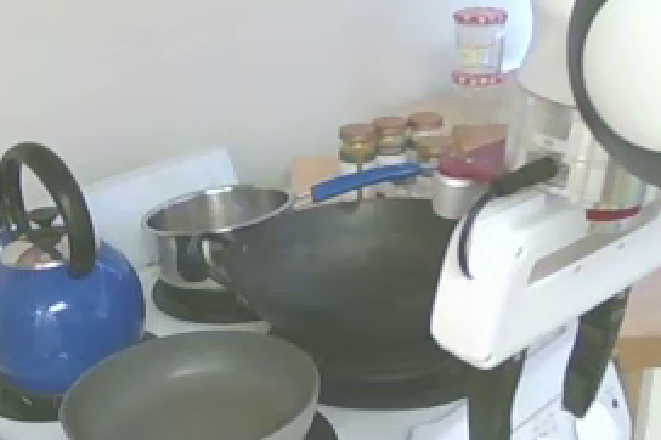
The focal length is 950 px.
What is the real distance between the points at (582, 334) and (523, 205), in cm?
16.1
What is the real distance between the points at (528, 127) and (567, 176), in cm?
3.2
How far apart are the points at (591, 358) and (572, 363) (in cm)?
1.5
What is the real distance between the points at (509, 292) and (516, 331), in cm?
2.9
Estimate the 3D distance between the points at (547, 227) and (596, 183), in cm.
3.3
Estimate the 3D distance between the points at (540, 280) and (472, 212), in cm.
6.5
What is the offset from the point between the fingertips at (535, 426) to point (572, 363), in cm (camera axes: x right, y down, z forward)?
2.8, -3.7, 1.6
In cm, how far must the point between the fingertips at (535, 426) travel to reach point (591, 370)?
5.0
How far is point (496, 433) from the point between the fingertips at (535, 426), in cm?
5.5
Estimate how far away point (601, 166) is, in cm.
46.7
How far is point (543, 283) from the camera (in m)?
0.489
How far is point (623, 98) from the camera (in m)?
0.351
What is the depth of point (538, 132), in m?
0.481
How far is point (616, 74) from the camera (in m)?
0.350
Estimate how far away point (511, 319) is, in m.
0.480
